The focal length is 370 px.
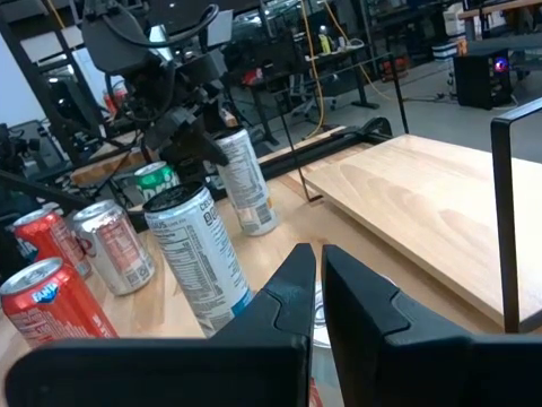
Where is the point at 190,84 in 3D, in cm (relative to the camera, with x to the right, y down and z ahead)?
(-9.9, -14.7, 45.5)

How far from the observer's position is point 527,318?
0.23 m

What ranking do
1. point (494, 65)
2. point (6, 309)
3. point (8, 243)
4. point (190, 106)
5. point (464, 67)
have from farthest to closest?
point (464, 67)
point (494, 65)
point (8, 243)
point (190, 106)
point (6, 309)

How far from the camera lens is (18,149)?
2289 mm

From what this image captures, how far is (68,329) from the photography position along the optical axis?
0.36m

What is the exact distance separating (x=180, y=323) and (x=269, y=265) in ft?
0.42

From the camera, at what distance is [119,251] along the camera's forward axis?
0.54m

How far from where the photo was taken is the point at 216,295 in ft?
1.07

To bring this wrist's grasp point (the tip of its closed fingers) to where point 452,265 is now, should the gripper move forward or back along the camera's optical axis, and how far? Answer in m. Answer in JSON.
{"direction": "forward", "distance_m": 0.178}

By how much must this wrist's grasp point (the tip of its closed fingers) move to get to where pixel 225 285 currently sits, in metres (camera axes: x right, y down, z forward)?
(-0.057, 0.054, 0.219)

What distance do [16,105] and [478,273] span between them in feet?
11.61

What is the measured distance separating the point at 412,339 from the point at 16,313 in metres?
0.40

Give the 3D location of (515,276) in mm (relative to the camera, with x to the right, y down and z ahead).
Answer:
(144, 43, 206)

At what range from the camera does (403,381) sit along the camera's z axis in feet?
0.16

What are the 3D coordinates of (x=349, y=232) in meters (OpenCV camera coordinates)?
(0.100, 0.036, 0.459)

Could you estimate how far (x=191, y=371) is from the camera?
3.4 centimetres

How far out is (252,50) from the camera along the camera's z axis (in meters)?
3.52

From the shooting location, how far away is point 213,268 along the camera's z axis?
0.32 meters

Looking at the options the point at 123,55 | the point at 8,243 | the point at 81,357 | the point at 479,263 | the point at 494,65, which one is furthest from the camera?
the point at 494,65

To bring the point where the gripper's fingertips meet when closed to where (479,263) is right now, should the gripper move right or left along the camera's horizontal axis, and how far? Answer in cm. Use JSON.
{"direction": "right", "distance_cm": 14.8}

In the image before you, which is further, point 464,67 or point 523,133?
point 464,67

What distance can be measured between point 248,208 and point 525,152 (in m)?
2.14

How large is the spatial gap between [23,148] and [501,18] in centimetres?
389.9

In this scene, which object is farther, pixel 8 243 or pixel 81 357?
pixel 8 243

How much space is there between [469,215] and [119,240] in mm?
455

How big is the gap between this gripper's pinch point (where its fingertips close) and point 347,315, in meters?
0.03

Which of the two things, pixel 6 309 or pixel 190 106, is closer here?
pixel 6 309
